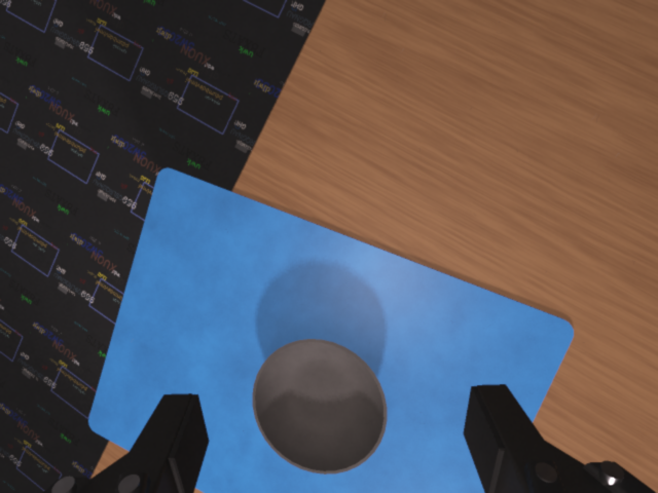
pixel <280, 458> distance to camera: 41.2 cm
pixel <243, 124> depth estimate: 123.3 cm
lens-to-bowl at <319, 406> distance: 39.3 cm
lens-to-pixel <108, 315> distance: 140.0 cm
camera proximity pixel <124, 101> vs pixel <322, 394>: Pixel <322, 394>
